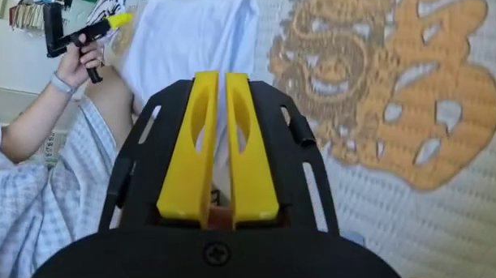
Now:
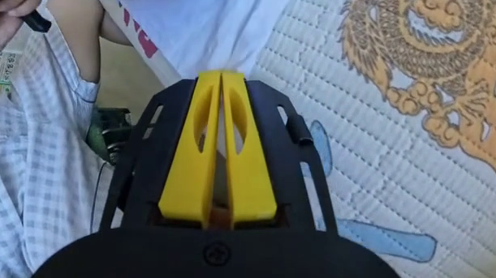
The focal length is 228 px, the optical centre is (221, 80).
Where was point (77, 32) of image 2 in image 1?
[114, 110]
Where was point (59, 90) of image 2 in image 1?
[103, 159]
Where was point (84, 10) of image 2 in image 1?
[117, 93]
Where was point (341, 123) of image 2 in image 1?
hidden
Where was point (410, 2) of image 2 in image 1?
[311, 71]
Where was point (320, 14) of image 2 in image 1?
hidden
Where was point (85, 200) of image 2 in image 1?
hidden
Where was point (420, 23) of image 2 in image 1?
[319, 84]
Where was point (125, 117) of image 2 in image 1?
hidden
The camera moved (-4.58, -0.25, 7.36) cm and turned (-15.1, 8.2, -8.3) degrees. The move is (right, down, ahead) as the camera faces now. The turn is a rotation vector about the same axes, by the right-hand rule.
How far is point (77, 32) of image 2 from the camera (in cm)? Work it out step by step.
Match in image 1: (114, 110)
Lens distortion: too large to triangulate
Estimated depth ~ 39.1 cm
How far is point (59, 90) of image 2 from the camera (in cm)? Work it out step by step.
Match in image 1: (103, 159)
Lens distortion: too large to triangulate
Estimated depth ~ 31.9 cm
